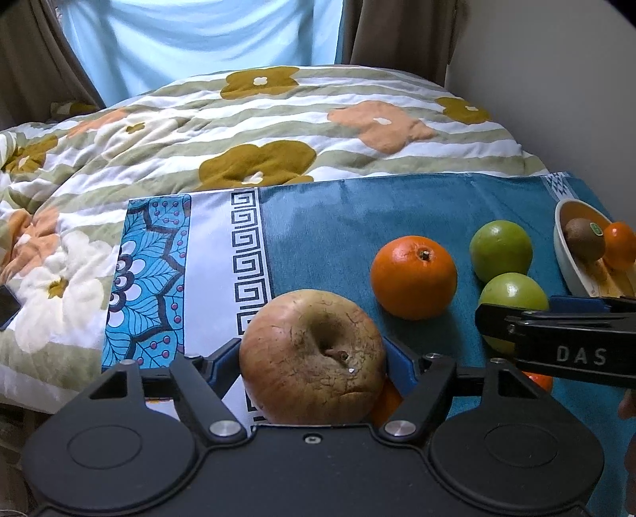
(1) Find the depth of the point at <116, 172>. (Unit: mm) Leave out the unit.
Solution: 592
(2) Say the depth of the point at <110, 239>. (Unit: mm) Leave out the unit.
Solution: 473
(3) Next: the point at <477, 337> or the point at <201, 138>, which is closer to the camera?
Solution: point at <477, 337>
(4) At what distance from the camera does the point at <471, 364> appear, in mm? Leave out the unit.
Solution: 175
